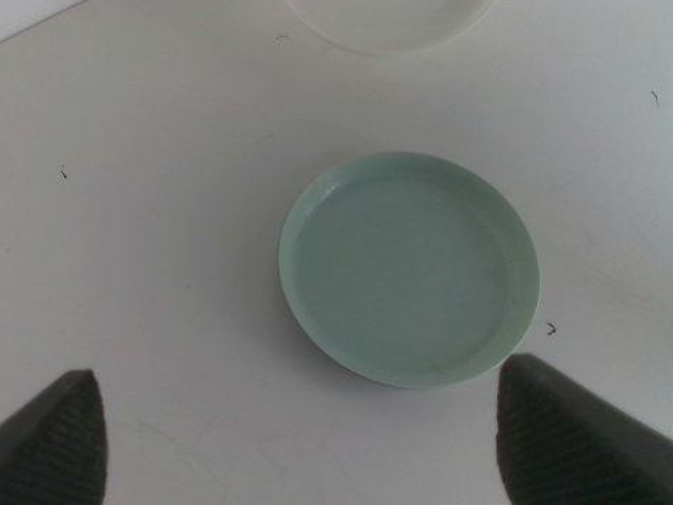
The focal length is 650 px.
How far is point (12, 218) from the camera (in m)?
0.498
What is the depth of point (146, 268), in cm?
48.2
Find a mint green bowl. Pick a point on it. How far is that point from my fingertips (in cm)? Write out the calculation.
Where the fingertips would meet: pixel (305, 416), depth ≈ 11.9 cm
Mint green bowl: pixel (409, 262), depth ≈ 48.8 cm
Ahead = object depth - fingertip depth = 48.8 - 11.9 = 36.9 cm
Right of the fingertips ≈ 9.1 cm
Down from the fingertips ≈ -2.0 cm
Straight-line distance = sqrt(ahead^2 + right^2 + down^2) = sqrt(36.9^2 + 9.1^2 + (-2.0)^2) = 38.1 cm
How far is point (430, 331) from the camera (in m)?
0.457
